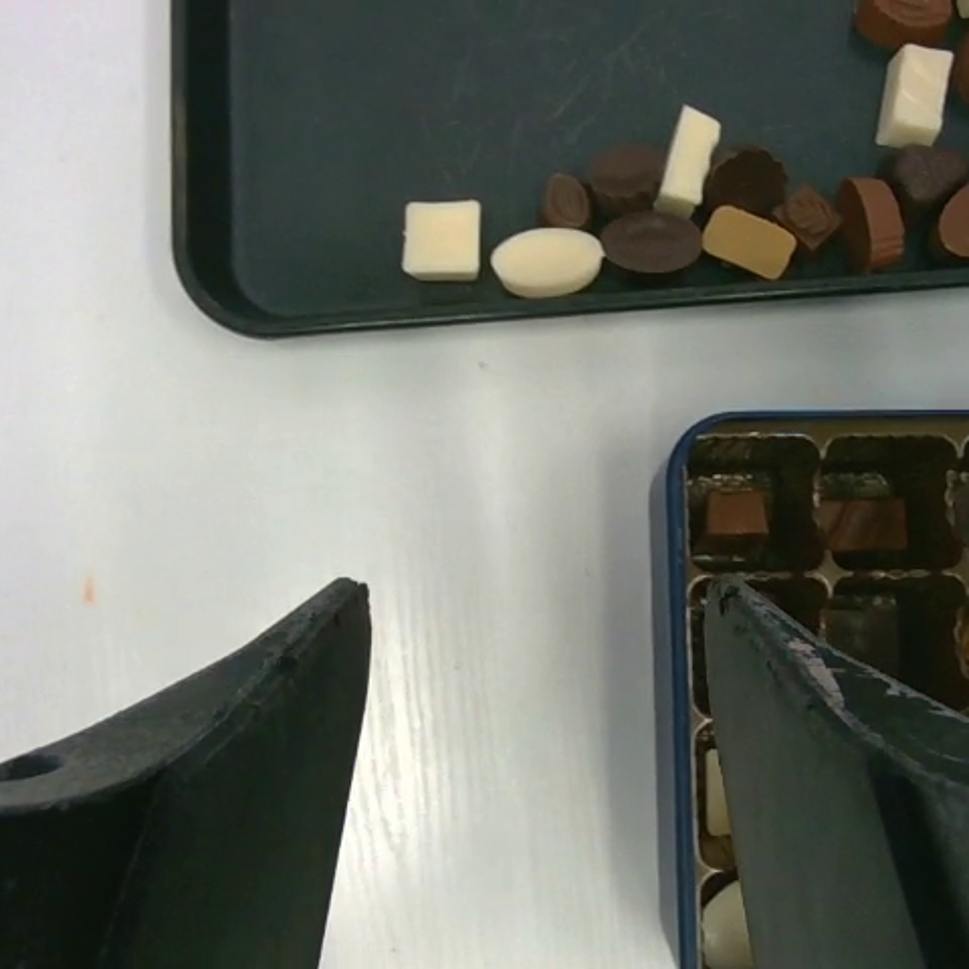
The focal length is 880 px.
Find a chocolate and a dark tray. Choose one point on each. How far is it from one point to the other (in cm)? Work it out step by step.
Chocolate: pixel (649, 241), depth ≈ 31.5 cm
Dark tray: pixel (358, 110), depth ≈ 34.4 cm
Difference in the image plane ≈ 12.7 cm
Depth difference = 34.4 - 31.5 = 2.9 cm
Straight-line distance = √(difference in the image plane² + depth difference²) = √(12.7² + 2.9²) = 13.0 cm
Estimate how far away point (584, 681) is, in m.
0.310
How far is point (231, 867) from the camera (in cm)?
8.2
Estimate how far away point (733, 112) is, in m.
0.342
